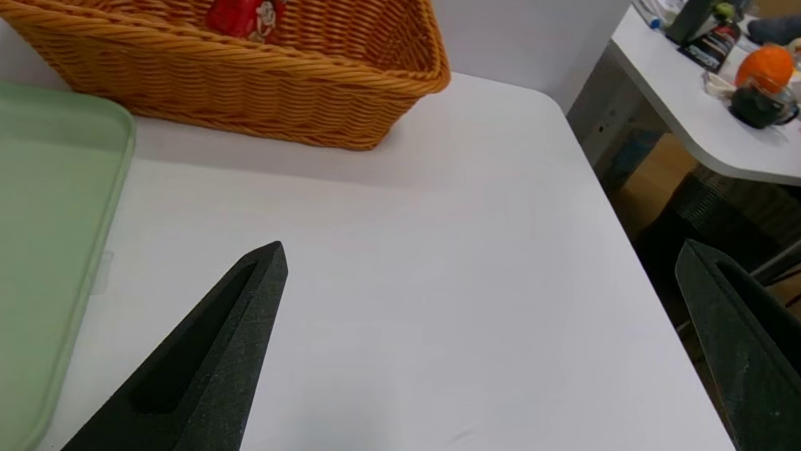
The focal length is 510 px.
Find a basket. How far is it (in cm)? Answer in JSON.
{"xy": [259, 95], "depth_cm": 35.4}
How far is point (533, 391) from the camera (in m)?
0.326
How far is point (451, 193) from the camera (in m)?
0.426
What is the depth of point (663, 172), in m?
2.094
